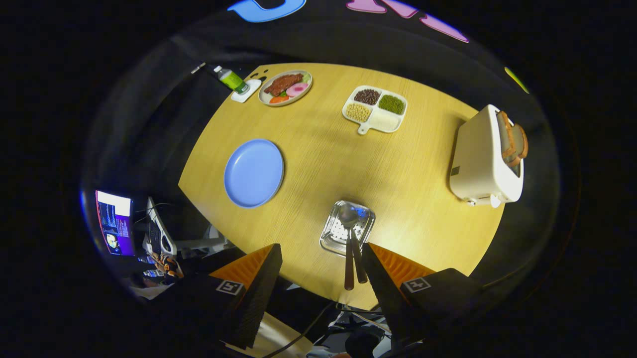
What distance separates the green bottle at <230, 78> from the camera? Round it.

About 43 centimeters

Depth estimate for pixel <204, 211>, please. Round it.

About 49 centimeters

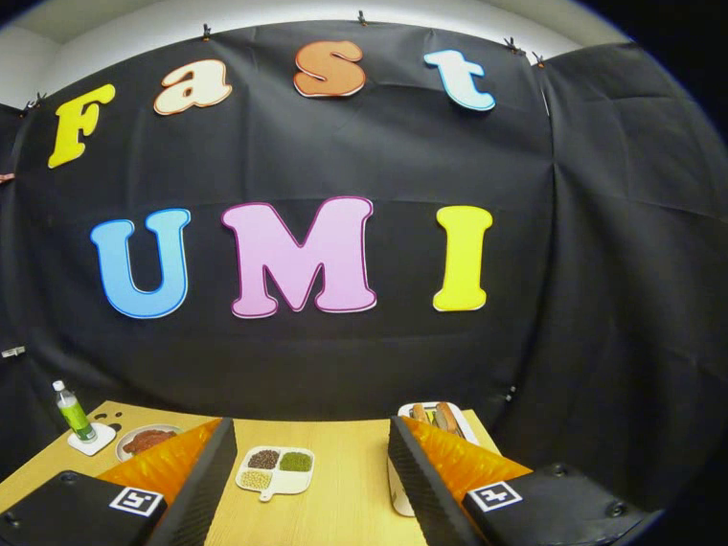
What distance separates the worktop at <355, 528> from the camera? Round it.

About 36 centimeters

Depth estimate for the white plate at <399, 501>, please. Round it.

About 39 centimeters

